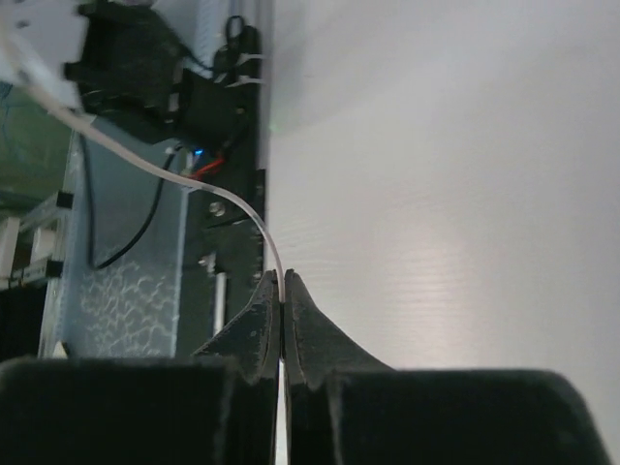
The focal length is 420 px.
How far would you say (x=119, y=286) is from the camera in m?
0.52

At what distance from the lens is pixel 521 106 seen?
9.10 inches

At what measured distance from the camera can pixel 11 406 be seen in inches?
1.17

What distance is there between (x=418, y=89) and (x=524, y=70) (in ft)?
0.21

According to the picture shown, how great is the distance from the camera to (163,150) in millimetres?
501

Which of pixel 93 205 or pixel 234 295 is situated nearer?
pixel 234 295

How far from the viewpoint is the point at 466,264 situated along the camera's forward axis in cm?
23.5

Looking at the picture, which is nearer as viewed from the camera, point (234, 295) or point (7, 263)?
point (234, 295)

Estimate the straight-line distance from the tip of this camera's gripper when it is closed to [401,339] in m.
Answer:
0.13

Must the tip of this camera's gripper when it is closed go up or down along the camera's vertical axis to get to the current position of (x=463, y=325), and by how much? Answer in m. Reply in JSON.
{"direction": "down", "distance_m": 0.033}

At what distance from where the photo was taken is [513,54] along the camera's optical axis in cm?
23.9

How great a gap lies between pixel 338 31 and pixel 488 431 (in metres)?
0.36

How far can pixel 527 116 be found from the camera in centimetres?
22.8

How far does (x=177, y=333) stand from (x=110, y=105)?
22.0 centimetres

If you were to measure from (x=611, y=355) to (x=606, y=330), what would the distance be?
1.0cm

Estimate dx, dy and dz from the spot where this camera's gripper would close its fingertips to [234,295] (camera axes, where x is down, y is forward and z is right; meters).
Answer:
(0.039, 0.214, -0.056)

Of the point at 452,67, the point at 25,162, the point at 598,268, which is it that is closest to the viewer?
the point at 598,268

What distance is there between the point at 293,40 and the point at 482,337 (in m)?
0.30

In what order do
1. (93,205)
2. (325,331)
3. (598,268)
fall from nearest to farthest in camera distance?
(325,331) < (598,268) < (93,205)

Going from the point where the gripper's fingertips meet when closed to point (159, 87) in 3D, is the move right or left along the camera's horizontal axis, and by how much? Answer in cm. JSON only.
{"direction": "left", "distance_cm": 10.5}

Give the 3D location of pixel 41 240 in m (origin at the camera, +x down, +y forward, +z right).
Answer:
(0.017, 0.798, -0.536)

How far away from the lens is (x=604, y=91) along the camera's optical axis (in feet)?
0.68

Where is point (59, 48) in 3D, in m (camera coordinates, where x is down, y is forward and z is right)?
(-0.127, 0.278, -0.174)

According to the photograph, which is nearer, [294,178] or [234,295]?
[294,178]

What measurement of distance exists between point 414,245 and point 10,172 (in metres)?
2.30

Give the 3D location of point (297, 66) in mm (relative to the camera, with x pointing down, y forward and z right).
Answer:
(-146, 366, -11)

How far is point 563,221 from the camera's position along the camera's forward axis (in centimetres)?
20.8
